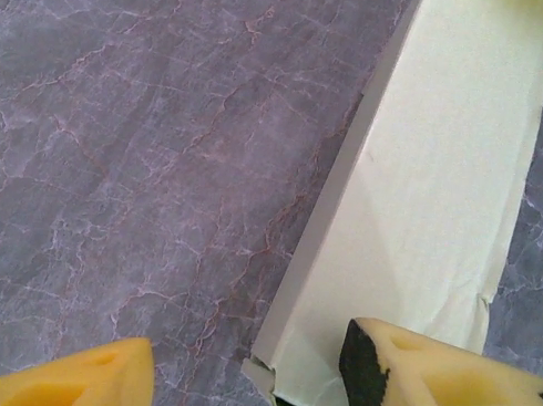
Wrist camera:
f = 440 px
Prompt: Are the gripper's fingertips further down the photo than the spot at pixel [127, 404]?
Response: Nope.

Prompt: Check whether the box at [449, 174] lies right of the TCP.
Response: yep

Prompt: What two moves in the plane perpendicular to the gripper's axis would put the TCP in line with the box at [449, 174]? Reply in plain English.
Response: The in-plane displacement from the gripper axis to the box at [449, 174] amounts to 5.1 centimeters right and 2.6 centimeters up.

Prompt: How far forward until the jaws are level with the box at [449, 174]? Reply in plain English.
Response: Projected onto the approach axis, the distance from the fingertips to the box at [449, 174] comes to 3.3 centimeters.

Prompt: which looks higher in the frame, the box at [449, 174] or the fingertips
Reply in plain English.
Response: The box at [449, 174] is higher in the frame.

